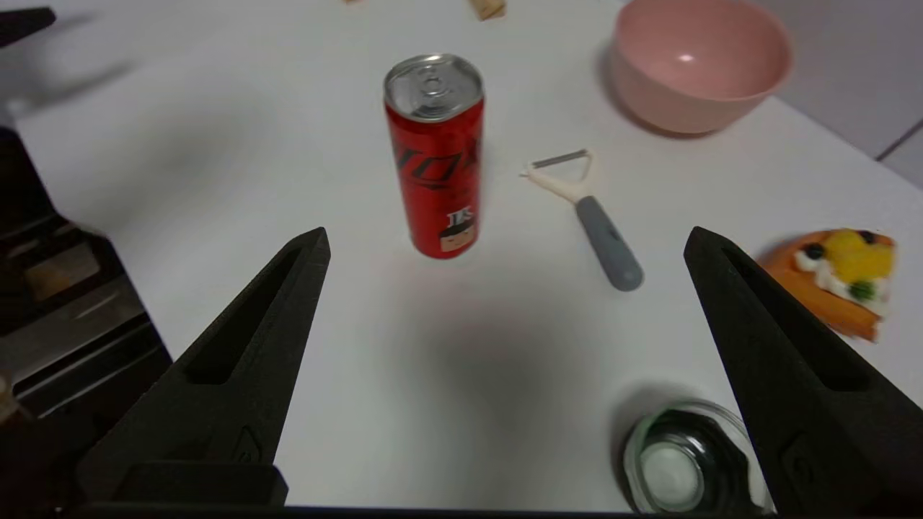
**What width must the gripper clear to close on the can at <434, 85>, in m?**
0.050 meters

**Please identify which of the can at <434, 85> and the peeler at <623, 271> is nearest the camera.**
the can

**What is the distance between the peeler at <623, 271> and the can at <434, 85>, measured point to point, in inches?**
7.7 inches

